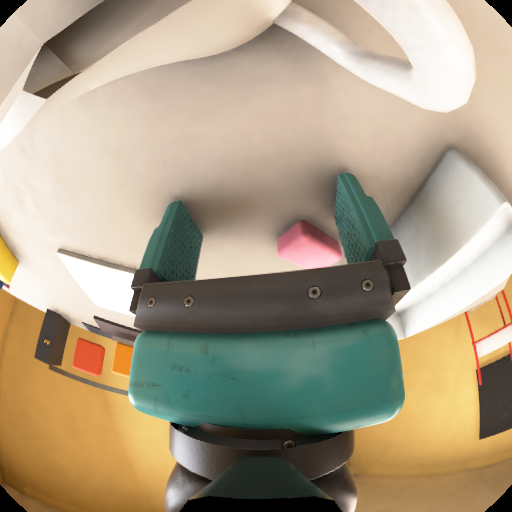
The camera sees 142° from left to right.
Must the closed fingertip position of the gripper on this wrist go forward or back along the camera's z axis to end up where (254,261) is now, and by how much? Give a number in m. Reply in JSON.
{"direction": "forward", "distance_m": 0.056}

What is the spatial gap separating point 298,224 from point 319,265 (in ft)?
0.129

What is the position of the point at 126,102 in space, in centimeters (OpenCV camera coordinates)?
(-6.5, -7.7, 6.9)

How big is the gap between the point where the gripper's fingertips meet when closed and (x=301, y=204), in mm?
26

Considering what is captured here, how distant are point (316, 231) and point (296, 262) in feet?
0.092

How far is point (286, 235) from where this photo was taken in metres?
0.145

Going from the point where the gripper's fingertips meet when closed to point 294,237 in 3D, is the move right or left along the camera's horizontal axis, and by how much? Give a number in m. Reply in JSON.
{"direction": "right", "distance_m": 0.022}

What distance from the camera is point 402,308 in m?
0.299

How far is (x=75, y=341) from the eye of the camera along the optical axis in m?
1.252

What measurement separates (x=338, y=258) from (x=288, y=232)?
44 mm

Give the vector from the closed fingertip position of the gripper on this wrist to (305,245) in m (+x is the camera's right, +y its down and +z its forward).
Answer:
(0.030, 0.024, 0.008)

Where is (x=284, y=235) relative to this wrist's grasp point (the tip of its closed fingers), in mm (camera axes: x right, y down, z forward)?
(17, 16, 19)

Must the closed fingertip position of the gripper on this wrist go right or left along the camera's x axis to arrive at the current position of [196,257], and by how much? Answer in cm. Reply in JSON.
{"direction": "left", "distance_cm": 4.4}

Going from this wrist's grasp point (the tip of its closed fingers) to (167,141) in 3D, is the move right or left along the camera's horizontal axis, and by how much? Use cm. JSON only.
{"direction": "left", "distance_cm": 5.1}

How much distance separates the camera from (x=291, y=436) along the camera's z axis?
1.57 inches

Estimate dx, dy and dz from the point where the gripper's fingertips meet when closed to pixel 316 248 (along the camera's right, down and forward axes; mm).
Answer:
(38, 25, 10)

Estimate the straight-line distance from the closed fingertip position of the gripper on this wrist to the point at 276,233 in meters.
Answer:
0.031

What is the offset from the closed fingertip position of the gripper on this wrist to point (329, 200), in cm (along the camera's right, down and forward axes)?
(4.4, -0.6, -0.2)

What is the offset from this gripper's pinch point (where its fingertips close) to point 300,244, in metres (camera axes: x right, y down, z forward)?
(0.026, 0.023, 0.007)

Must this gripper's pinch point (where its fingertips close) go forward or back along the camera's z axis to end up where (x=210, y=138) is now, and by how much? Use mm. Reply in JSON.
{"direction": "back", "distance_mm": 35}
